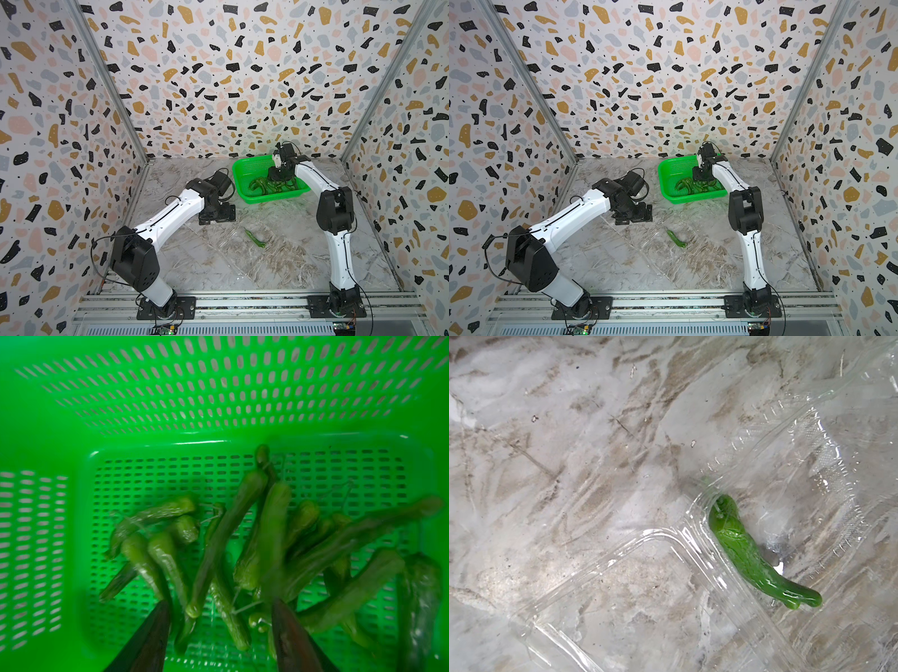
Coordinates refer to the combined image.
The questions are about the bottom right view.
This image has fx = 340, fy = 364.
Can you tell how far point x=892, y=382 is from the camera? Roughly is fine. Tell me briefly.
=> 11 inches, roughly.
How far does the camera sit from point x=897, y=345? Roughly is fine. Tell me briefly.
=> Close to 11 inches.
Based on this photo, what's the distance between point x=778, y=396 and point x=651, y=591? Roughly is fine. Tell me briefly.
=> Roughly 6 inches.
Is point x=541, y=577 nearer than 4 inches to the camera or not? Yes or no?
=> No
Give me the depth of point x=778, y=396. Roughly is fine. Tell me briefly.
=> 10 inches, roughly.
How far from the camera would you say point x=744, y=551 is? Roughly is fine. Tell me briefly.
=> Maybe 10 inches.
Find the distance between point x=651, y=591 and the camera. Roughly is fine. Tell me briefly.
=> Looks like 10 inches.
